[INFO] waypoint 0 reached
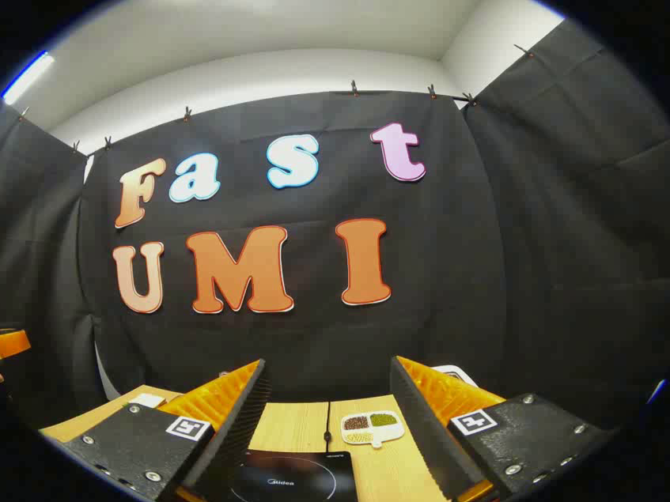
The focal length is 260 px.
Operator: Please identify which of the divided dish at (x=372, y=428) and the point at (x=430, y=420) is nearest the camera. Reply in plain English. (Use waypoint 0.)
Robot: Of the divided dish at (x=372, y=428) and the point at (x=430, y=420), the one in front from the camera's view is the point at (x=430, y=420).
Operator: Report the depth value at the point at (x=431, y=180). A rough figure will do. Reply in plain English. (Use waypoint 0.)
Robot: From where the picture was taken, the point at (x=431, y=180) is about 89 centimetres away.
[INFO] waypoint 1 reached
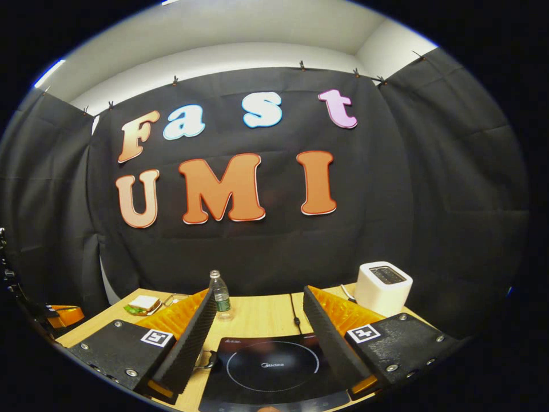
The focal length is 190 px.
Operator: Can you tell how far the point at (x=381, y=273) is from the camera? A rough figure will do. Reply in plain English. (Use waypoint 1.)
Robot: The z-distance from the camera to the point at (x=381, y=273) is 49 centimetres.
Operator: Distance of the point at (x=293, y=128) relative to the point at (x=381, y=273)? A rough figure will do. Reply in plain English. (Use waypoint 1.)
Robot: The point at (x=293, y=128) lies at a distance from the point at (x=381, y=273) of about 78 centimetres.
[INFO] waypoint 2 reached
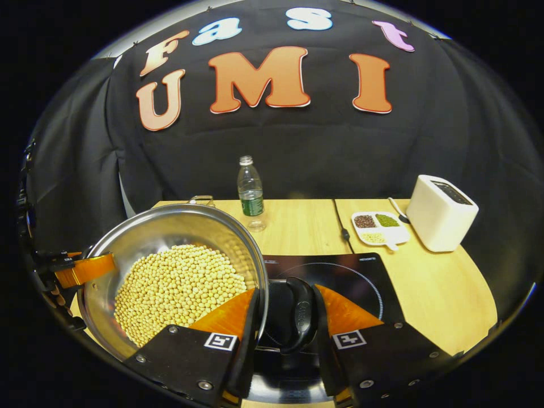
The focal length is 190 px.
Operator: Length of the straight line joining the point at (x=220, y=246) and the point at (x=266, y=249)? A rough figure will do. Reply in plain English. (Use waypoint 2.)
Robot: The direct distance between the point at (x=220, y=246) and the point at (x=266, y=249) works out to 24 centimetres.
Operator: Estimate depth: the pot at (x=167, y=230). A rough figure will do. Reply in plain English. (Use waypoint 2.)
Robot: The pot at (x=167, y=230) appears at a camera distance of 27 centimetres.
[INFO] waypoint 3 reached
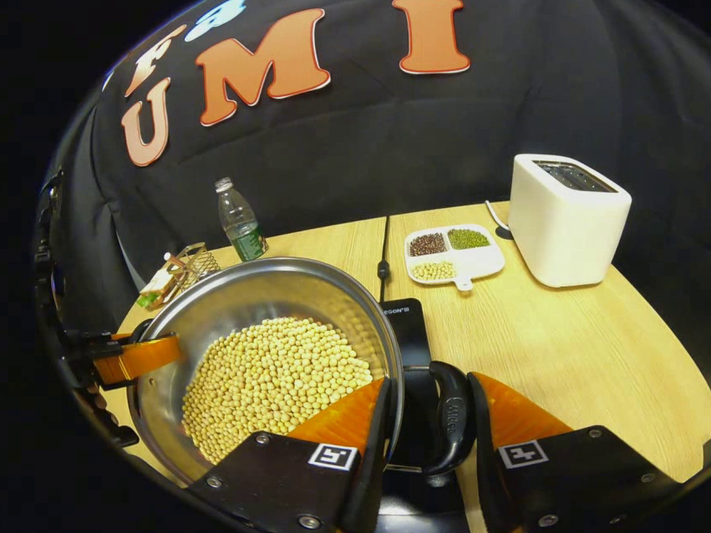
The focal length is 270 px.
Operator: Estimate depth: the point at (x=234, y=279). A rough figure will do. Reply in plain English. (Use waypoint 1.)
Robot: The point at (x=234, y=279) is at a depth of 79 centimetres.
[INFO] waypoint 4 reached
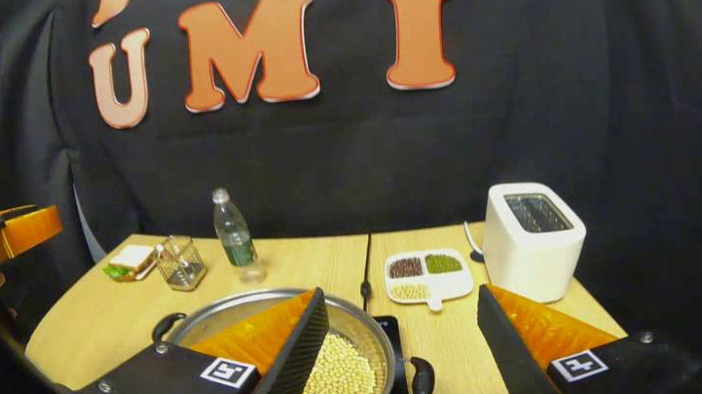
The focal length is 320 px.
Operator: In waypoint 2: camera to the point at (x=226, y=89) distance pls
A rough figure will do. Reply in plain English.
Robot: Seen from the camera, the point at (x=226, y=89) lies at a depth of 54 centimetres.
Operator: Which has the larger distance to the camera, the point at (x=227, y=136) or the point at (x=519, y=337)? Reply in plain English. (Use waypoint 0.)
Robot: Of the point at (x=227, y=136) and the point at (x=519, y=337), the more distant from the viewpoint is the point at (x=227, y=136).
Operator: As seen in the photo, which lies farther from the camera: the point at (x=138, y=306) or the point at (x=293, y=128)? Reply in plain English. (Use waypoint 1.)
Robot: Given the point at (x=138, y=306) and the point at (x=293, y=128), the farther one from the lens is the point at (x=293, y=128).
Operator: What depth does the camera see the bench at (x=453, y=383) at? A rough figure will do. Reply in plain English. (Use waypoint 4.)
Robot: The bench at (x=453, y=383) lies at roughly 35 centimetres from the camera.
